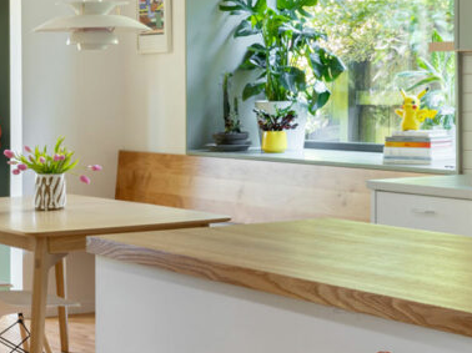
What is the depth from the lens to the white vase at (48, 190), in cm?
500.0
